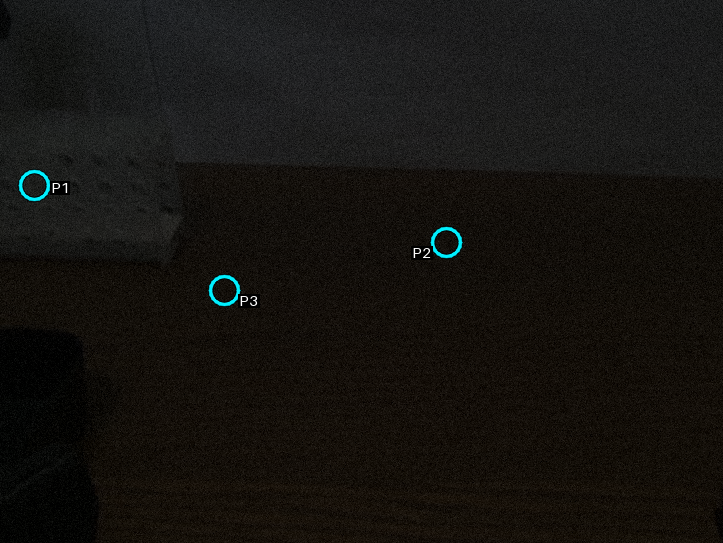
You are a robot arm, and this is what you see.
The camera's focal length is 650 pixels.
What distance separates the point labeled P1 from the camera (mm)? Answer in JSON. {"value_mm": 460}
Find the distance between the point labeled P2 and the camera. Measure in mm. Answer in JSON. {"value_mm": 507}
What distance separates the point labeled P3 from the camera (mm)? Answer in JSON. {"value_mm": 452}
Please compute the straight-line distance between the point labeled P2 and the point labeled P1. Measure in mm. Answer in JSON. {"value_mm": 296}
